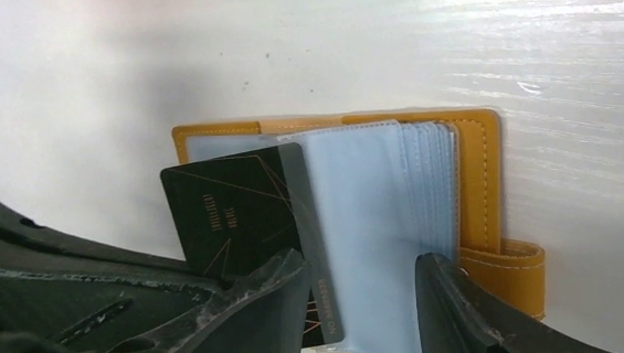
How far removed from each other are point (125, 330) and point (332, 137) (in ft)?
0.35

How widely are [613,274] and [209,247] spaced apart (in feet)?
0.46

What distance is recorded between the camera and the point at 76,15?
28.8 cm

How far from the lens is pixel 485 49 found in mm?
142

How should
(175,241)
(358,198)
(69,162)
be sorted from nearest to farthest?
(358,198) < (175,241) < (69,162)

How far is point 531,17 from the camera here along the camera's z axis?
0.431 feet

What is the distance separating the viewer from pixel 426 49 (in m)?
0.15

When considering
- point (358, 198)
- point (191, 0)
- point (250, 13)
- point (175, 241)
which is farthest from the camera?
point (175, 241)

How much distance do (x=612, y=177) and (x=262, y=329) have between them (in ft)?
0.34

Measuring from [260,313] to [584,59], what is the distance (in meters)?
0.11

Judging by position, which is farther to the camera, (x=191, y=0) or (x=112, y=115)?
(x=112, y=115)

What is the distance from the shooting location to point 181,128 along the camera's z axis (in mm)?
246

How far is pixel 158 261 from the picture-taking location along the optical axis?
194mm

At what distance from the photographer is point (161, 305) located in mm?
186

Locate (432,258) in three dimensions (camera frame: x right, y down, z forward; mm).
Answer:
(34, 23, 131)

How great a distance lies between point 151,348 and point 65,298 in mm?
125

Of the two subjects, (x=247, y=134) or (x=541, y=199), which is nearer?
(x=541, y=199)

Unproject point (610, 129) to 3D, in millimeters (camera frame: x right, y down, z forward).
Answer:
(82, -13, 123)

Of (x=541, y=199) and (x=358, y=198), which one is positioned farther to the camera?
(x=358, y=198)

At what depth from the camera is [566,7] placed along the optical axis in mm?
125

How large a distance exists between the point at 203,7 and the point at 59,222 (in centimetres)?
23.3

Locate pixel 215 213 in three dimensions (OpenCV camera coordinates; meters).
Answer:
(-0.036, 0.014, 0.186)

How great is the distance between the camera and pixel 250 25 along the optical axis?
203mm
